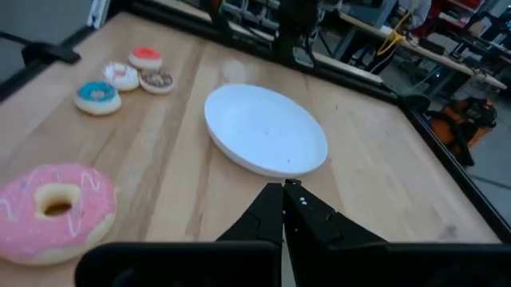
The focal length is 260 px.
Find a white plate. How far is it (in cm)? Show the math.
Location: (267, 130)
Edge pixels: (205, 102), (324, 161)
Size in pixels = √((324 - 205)² + (161 - 102)²) = 133 px
Real size ≈ 18.7 cm
Distance from the camera = focal length · real size / size in pixels = 260 · 18.7 / 133 = 36.6 cm
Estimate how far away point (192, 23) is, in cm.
55.1
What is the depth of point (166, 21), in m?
0.533
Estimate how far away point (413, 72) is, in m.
3.695
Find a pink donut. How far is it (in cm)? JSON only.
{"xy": [52, 211], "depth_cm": 20.6}
